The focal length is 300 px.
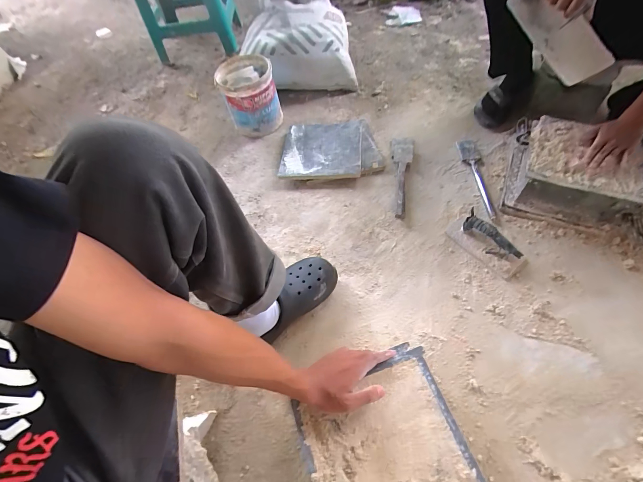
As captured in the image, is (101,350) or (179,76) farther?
(179,76)

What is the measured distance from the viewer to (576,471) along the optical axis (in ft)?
1.738

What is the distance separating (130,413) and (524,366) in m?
0.687

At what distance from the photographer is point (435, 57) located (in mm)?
1265

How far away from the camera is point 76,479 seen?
0.299 m

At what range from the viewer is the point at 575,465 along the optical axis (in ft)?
1.750

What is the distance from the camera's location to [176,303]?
0.937 feet

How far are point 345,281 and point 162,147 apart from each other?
0.546m

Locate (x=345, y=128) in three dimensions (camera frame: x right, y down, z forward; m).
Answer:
(0.080, -0.383, 1.021)

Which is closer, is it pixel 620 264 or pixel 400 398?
pixel 400 398

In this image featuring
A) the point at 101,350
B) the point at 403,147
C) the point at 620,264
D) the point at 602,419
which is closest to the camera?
the point at 101,350

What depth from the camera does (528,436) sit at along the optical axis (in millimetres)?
555

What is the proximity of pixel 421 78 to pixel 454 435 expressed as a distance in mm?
1169

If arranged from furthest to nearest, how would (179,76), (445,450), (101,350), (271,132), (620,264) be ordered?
(179,76) → (271,132) → (620,264) → (445,450) → (101,350)

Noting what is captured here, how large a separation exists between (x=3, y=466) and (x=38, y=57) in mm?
1996

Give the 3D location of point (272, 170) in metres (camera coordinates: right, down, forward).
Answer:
(-0.160, -0.230, 0.984)

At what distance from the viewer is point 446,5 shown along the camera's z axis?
165.7 centimetres

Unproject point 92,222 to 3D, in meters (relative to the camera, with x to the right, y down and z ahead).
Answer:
(-0.191, -0.016, 0.251)

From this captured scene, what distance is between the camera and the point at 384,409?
1.540 ft

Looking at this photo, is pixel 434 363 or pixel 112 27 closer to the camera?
pixel 434 363

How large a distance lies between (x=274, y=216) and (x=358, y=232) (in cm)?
24.5

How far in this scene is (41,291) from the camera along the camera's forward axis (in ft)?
0.689

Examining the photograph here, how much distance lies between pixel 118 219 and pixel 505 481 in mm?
714
